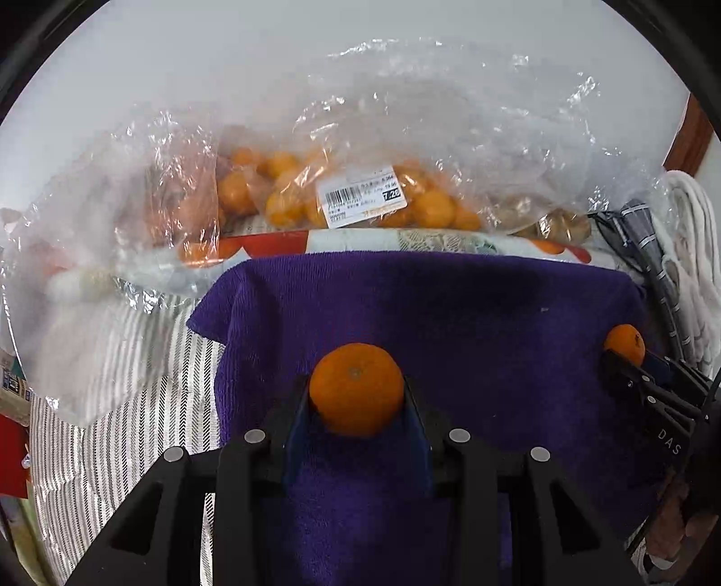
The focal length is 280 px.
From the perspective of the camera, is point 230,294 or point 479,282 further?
point 479,282

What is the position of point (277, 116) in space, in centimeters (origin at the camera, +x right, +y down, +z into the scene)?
(-6.1, -15.2, 17.0)

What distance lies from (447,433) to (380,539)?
3.08 inches

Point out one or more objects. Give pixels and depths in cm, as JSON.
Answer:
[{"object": "purple terry cloth", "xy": [473, 325], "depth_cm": 15.9}, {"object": "round orange tangerine", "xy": [355, 388], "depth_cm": 9.7}]

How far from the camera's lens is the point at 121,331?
145 millimetres

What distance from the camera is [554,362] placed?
15.4cm

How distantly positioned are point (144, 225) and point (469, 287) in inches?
8.21

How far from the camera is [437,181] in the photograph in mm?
183

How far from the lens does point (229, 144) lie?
7.01 inches

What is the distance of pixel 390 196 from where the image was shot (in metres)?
0.179

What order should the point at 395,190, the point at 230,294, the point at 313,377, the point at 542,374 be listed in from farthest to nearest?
1. the point at 395,190
2. the point at 542,374
3. the point at 230,294
4. the point at 313,377

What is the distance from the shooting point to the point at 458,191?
185 millimetres

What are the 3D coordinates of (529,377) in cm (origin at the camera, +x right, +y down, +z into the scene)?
(10.9, 4.0, 14.8)

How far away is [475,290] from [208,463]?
0.159 metres

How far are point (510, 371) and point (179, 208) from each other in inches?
8.96

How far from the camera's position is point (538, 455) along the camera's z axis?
0.196 feet

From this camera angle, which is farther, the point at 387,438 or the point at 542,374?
the point at 542,374

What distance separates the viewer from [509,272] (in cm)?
15.5
